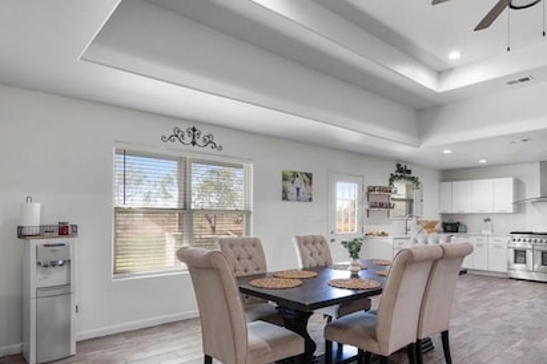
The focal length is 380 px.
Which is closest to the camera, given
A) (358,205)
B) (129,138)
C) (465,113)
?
(129,138)

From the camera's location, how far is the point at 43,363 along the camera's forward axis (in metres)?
3.15

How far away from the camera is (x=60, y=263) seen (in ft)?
11.0

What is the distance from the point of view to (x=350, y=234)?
6.49 meters

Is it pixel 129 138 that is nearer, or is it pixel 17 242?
pixel 17 242

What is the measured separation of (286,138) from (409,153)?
238cm

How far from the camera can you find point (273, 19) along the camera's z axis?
3.21 meters

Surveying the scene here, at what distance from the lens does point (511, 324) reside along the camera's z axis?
4.07 m

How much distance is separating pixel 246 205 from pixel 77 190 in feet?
6.64

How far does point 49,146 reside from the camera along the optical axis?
372cm

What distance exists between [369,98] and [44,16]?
3791mm

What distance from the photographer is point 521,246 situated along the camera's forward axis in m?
6.90

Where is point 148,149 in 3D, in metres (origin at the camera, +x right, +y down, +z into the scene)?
(-1.35, -0.34, 4.30)

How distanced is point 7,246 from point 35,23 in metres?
2.04

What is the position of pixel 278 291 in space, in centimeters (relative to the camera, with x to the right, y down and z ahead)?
(4, 76, 257)

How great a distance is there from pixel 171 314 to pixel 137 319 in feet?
1.23

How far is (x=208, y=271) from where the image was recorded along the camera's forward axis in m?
2.21

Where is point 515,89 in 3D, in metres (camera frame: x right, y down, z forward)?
(3.10, -1.17, 4.76)

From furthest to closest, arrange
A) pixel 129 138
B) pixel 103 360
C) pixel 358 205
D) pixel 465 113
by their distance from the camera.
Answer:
pixel 358 205, pixel 465 113, pixel 129 138, pixel 103 360

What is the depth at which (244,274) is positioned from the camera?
3.62 metres

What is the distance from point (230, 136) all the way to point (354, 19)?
2062 millimetres

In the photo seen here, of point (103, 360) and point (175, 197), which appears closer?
point (103, 360)

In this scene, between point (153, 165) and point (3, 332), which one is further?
point (153, 165)
